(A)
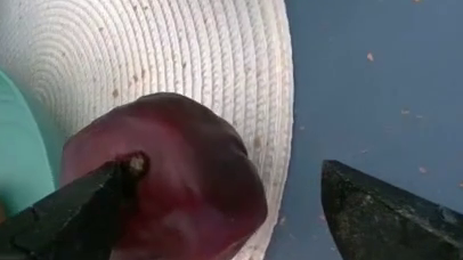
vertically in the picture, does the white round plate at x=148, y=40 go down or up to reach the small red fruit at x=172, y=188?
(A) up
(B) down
(B)

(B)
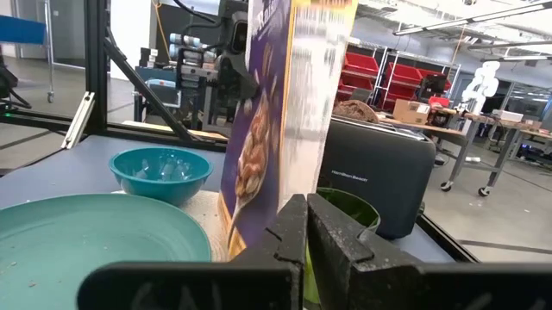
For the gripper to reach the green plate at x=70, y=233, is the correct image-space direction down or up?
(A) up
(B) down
(B)

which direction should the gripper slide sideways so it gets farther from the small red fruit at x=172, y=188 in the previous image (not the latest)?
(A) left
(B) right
(B)

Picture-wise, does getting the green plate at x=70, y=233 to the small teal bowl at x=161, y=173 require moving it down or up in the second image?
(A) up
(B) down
(A)

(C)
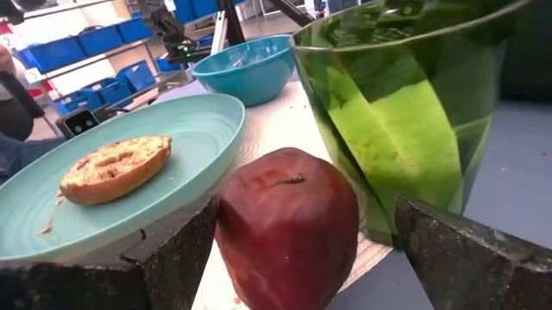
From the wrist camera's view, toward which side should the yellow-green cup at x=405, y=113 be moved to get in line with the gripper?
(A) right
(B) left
(B)

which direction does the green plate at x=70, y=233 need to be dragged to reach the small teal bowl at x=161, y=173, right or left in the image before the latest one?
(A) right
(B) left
(A)

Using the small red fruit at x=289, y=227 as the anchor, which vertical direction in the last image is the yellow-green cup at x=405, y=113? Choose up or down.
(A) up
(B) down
(A)

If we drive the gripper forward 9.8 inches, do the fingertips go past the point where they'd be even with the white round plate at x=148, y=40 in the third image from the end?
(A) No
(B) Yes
(B)

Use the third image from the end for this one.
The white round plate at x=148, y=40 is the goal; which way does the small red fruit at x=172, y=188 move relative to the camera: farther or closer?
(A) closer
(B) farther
(B)

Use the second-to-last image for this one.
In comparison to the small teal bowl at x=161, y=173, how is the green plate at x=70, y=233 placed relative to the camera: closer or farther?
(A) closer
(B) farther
(A)

